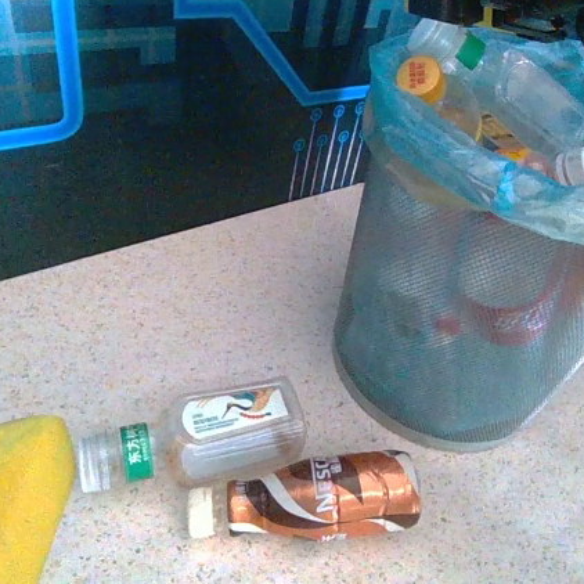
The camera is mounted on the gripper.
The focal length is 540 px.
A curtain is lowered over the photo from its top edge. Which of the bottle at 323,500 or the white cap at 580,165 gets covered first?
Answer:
the white cap
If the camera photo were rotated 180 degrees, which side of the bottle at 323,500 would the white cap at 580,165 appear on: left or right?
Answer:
left
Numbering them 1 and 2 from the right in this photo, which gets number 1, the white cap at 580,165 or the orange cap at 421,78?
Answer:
the white cap
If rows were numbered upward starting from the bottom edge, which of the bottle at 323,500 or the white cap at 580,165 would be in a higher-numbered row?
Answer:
the white cap
